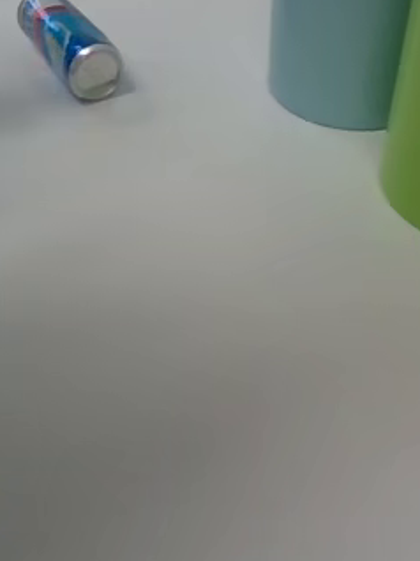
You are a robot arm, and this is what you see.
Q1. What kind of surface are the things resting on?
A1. A smooth, plain, whitish-grey surface

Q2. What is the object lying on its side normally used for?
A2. Holding a drink

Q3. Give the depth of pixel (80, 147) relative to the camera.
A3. 56.1 cm

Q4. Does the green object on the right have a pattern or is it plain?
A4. The visible part of the green object is plain, with no pattern on it.

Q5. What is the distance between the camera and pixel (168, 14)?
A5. 73.2 cm

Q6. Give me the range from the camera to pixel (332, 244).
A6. 48.9 cm

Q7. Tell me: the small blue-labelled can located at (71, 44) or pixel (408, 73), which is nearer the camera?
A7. pixel (408, 73)

